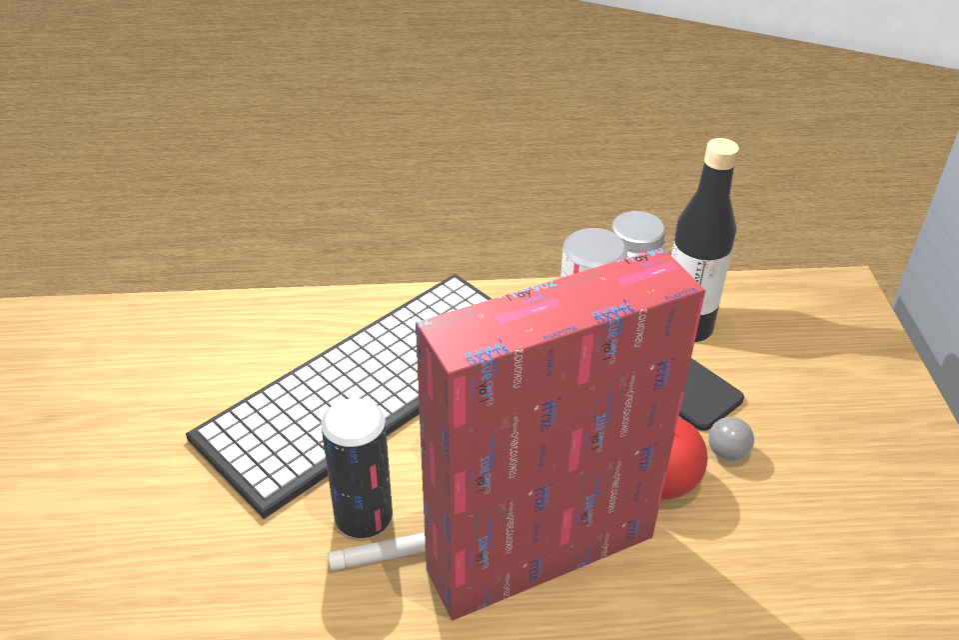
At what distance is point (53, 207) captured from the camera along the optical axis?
2483mm

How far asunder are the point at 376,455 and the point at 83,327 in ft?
1.50

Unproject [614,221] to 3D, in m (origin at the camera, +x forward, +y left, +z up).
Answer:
(1.069, -0.146, 0.106)

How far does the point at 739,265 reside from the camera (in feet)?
7.68

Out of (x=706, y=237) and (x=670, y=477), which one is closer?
(x=670, y=477)

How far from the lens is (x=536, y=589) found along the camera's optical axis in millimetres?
854

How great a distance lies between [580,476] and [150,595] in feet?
1.26

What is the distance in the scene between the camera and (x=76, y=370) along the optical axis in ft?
3.42

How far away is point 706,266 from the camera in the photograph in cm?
101.4

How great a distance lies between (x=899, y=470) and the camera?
955 mm

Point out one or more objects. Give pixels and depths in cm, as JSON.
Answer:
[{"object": "can", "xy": [358, 467], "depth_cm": 82.0}, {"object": "keyboard", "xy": [292, 407], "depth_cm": 98.9}]

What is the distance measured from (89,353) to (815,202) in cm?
197.7

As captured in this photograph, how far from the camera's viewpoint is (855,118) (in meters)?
2.84

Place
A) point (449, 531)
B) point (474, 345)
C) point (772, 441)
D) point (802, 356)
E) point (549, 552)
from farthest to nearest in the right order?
point (802, 356)
point (772, 441)
point (549, 552)
point (449, 531)
point (474, 345)

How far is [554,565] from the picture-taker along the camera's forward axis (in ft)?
2.78

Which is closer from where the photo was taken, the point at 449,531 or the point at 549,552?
the point at 449,531

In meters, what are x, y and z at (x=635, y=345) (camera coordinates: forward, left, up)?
(0.702, -0.111, -0.018)

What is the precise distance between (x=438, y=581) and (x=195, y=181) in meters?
1.96
